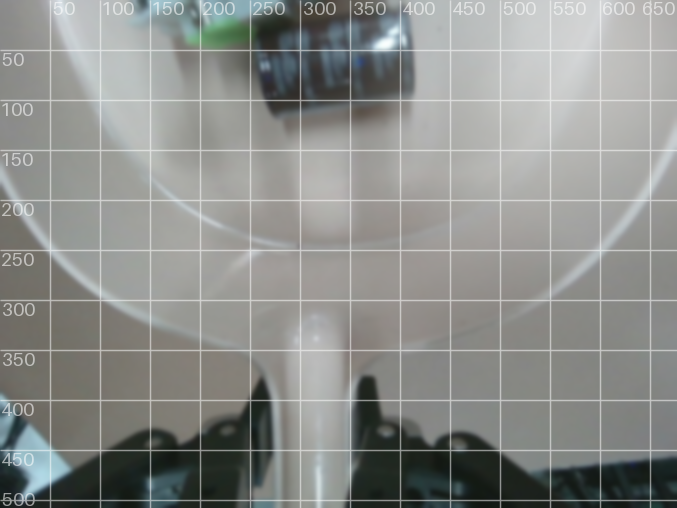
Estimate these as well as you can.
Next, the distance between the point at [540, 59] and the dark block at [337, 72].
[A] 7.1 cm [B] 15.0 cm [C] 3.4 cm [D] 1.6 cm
[A] 7.1 cm
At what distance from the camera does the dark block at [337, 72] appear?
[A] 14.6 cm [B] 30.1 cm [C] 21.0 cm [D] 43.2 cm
[A] 14.6 cm
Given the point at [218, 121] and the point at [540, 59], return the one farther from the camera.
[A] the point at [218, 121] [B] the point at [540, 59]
[A] the point at [218, 121]
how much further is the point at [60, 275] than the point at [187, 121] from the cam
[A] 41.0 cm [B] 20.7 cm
[B] 20.7 cm
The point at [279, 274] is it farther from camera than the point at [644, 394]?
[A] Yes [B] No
[B] No
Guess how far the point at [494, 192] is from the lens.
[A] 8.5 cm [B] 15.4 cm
[B] 15.4 cm
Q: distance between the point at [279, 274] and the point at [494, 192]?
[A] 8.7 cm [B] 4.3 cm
[A] 8.7 cm
